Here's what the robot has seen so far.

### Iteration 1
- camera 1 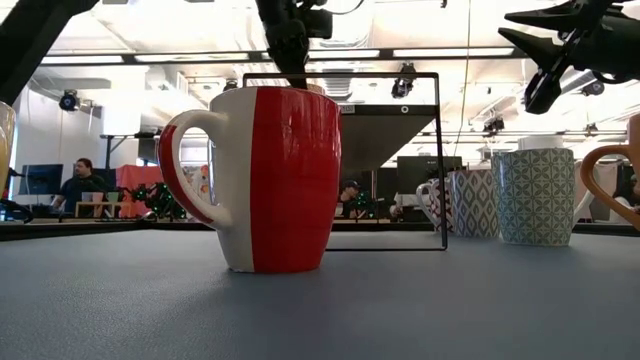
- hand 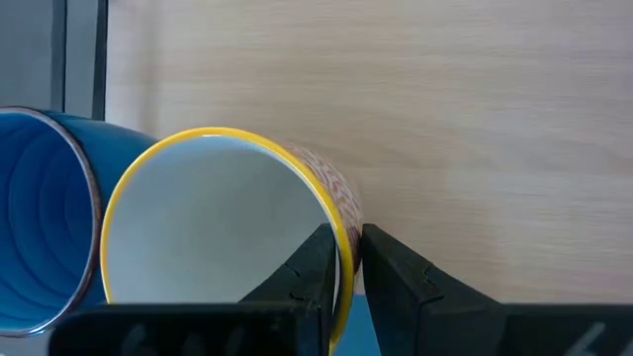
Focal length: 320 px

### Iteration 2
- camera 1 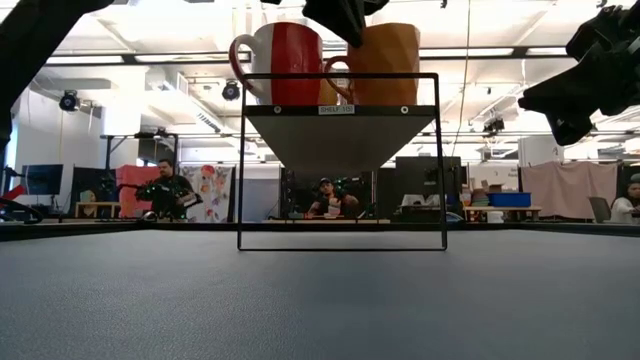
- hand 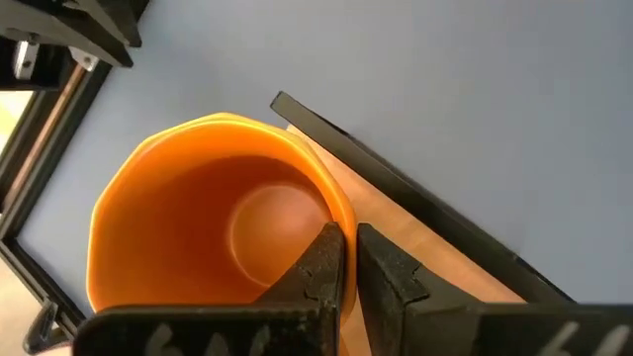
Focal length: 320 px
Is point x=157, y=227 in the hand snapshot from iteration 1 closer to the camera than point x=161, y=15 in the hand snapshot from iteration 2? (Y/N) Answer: Y.
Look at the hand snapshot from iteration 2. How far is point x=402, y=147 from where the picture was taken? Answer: About 321 millimeters.
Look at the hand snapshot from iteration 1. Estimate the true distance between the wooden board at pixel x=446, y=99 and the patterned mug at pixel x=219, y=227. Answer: About 137 millimeters.
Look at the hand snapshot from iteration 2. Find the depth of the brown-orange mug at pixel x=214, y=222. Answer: About 146 millimeters.
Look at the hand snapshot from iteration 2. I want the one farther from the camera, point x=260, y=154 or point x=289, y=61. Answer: Point x=289, y=61.
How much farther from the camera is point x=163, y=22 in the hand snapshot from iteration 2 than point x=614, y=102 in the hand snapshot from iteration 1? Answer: 240 millimeters.
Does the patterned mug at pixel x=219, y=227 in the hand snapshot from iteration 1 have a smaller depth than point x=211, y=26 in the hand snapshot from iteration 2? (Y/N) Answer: Y.
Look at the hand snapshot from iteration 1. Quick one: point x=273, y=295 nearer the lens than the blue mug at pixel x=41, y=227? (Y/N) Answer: Y.
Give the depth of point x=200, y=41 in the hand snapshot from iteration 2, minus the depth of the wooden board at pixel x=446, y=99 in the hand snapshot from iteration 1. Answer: 207 millimeters.
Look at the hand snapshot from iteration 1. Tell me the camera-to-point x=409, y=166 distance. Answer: About 182 millimeters.
